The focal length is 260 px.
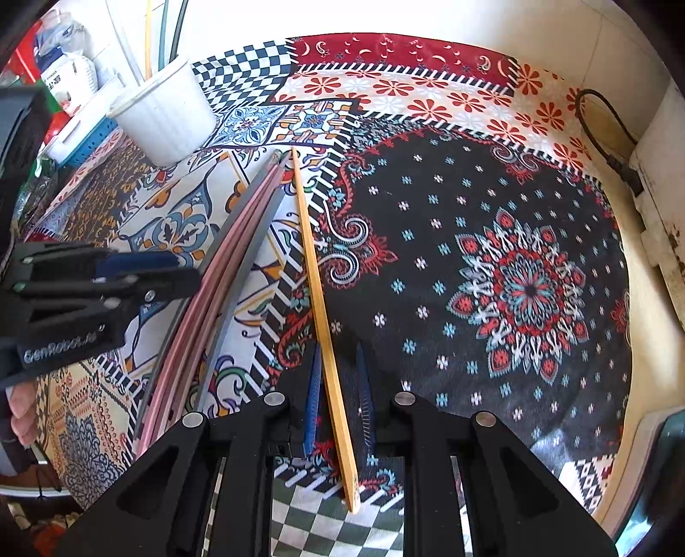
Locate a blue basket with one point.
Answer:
(90, 141)

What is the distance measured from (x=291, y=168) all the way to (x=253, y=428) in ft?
0.545

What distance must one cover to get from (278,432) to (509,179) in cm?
20.5

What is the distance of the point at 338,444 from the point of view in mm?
107

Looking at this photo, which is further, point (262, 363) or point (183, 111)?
point (183, 111)

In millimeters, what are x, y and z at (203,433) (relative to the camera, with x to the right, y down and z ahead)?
(-36, 42, 58)

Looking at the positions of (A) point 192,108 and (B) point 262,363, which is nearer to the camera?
(B) point 262,363

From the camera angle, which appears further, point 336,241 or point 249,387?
point 336,241

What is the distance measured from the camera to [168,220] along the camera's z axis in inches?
6.97

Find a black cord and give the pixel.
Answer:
(594, 142)

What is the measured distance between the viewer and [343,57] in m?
0.218

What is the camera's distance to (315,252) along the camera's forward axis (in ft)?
0.486

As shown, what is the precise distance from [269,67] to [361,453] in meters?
0.388

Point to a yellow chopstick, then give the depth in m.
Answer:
(319, 300), 0.135 m

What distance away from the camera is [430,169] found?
0.160 m

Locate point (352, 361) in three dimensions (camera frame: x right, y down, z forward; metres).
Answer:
(0.009, 0.039, 0.125)

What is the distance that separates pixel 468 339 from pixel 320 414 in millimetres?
83

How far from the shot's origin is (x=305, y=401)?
3.01 inches

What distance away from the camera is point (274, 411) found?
0.229 ft

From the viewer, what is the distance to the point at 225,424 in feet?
0.215
